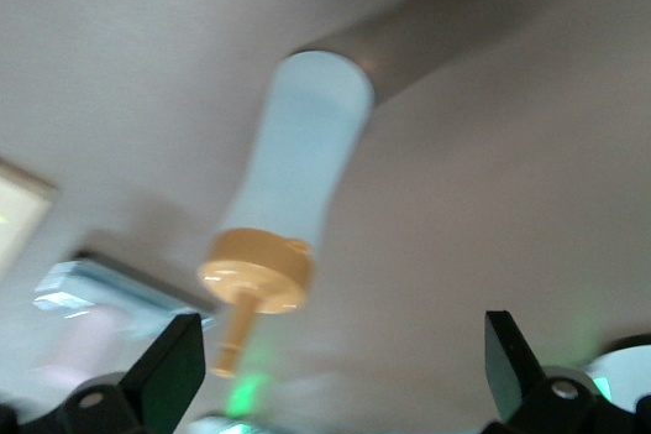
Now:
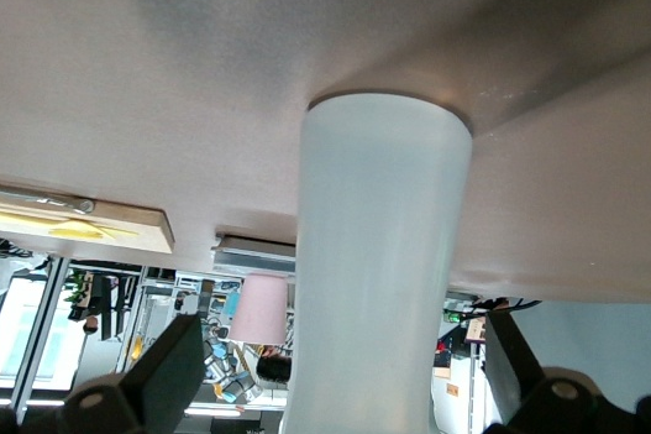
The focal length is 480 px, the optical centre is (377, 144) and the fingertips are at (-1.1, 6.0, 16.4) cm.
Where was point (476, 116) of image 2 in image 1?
[380, 89]
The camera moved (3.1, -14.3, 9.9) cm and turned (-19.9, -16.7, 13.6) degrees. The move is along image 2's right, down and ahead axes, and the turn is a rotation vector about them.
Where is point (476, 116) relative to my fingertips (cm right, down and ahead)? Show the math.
Same point in image 1: (380, 89)
Lens distortion: small
With the camera's turn undone = (380, 89) rotated by (19.9, 16.7, -13.6) degrees = (495, -118)
Parallax in y = -118 - 116 = -234 px
Pixels from centre = -118 - 144 = -262 px
Depth = (focal length · move down - pixels from centre · move ahead) / parallax = (480 · (-14.3) - (-262) · 9.9) / (-234) = (-6864 - (-2593.8)) / (-234) = -4270.2 / (-234) = 18.2 cm
Right of the camera = (x - centre x) · depth / focal length = (476 - 377) · 18.2 / 480 = 3.8 cm
Down from the camera = (y - centre y) · depth / focal length = (116 - 144) · 18.2 / 480 = -1.1 cm
From the fingertips = (right, down, depth) - fingertips = (3.8, -1.1, 18.2) - (-1.1, 6.0, 16.4) = (4.9, -7.1, 1.8) cm
Between the fingers? no
